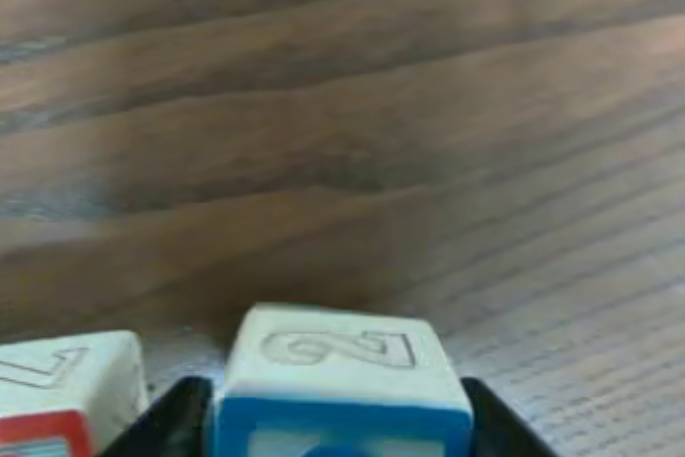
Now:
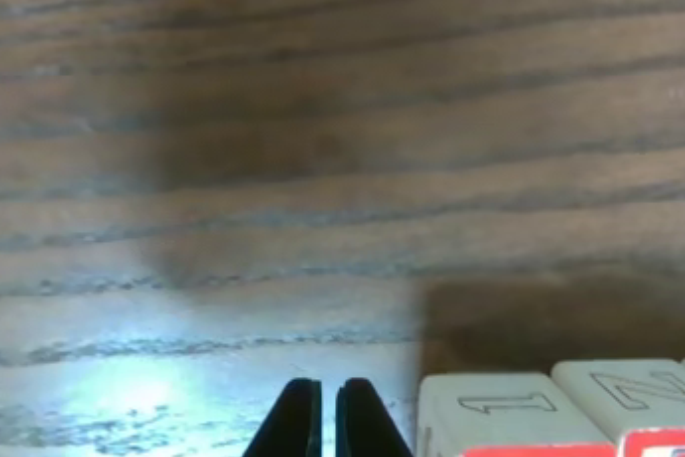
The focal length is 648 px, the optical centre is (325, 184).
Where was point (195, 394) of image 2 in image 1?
out of view
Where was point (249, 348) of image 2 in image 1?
out of view
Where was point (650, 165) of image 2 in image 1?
[20, 81]
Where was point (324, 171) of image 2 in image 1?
out of view
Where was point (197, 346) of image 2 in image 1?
out of view
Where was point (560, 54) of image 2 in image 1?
out of view
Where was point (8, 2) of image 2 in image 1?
out of view
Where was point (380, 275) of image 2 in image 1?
out of view
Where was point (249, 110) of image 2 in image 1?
out of view
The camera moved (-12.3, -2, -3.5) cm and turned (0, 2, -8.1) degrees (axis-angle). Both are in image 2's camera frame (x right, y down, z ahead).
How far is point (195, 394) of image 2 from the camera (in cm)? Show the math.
Same point in image 1: out of view, so can't triangulate
Depth by eye ~ 13.8 cm
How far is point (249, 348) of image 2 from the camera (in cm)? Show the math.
Same point in image 1: out of view, so can't triangulate
Depth by eye ~ 13.7 cm
